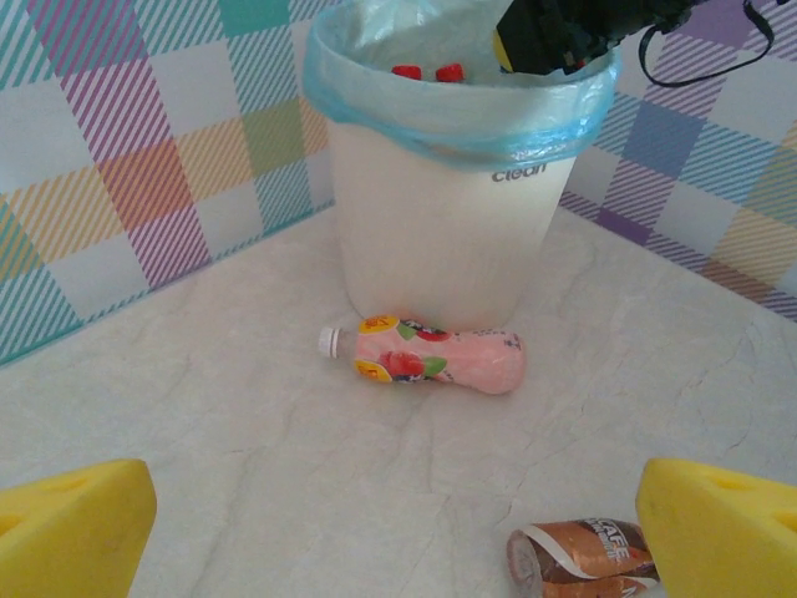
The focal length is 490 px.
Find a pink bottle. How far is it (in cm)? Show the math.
Position in the image: (391, 349)
Opposite edges: (319, 341), (524, 364)
Span in pixels = √((524 − 319)² + (364 − 341)²) = 206 px
Actual span ≈ 20.7 cm
Depth = focal length × actual span / span in pixels = 490 × 20.7 / 206 = 49.2 cm
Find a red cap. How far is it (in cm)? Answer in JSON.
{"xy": [455, 71], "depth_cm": 54.3}
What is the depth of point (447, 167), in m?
0.387
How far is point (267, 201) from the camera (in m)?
0.696
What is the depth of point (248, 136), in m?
0.620
